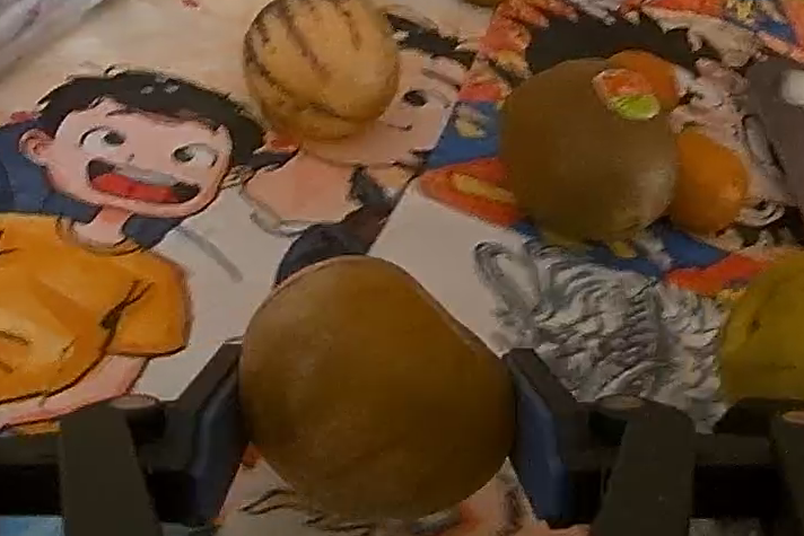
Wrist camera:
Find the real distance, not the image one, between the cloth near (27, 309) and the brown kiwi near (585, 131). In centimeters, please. about 16.5 centimetres
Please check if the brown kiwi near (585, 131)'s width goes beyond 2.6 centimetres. yes
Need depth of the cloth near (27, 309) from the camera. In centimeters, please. about 19.9 centimetres
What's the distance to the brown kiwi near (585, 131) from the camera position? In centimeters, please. about 24.5 centimetres
